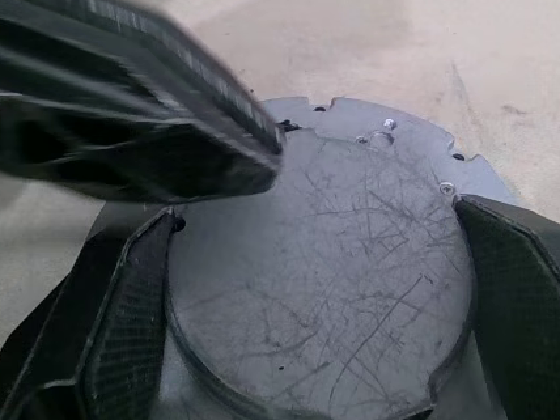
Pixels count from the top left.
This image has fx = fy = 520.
<question>Determine whether the lid @ x=319, y=279 is positioned at a distance of less than 0.05 metres from the camera.</question>
<answer>no</answer>
<question>How far apart, point to point, are the lid @ x=319, y=279 and the spot at pixel x=376, y=356?</question>
<answer>~0.016 metres</answer>
<question>What's the depth of the spot at pixel x=155, y=49 in this frame?</question>
<answer>~0.073 metres</answer>
